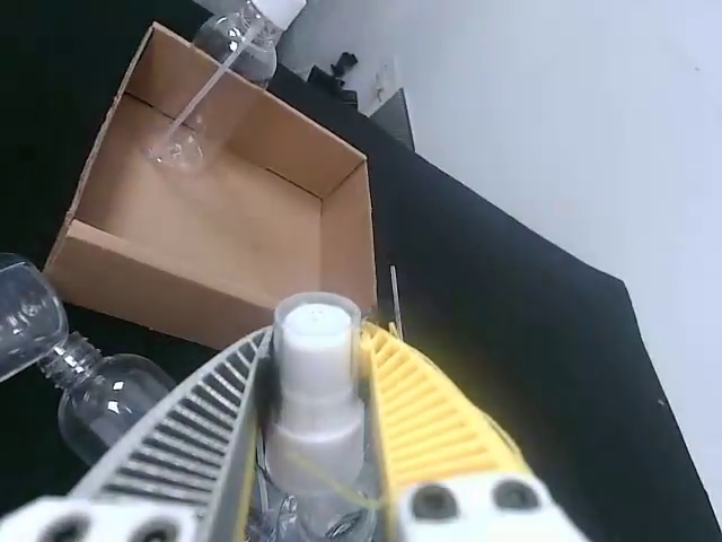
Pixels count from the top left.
(1) In terms of depth, which comes first from the camera: the cardboard box at (344, 244) or the spot at pixel (499, 128)?
Solution: The cardboard box at (344, 244) is closest.
(2) What's the range from the camera to the spot at pixel (327, 138)?
Solution: Its depth is about 34.2 centimetres.
(3) What is the depth value of the spot at pixel (622, 320)?
Solution: Depth: 64.0 centimetres.
(4) Please tell me the depth of the spot at pixel (414, 323) as seen from the camera.
Solution: Its depth is about 37.9 centimetres.
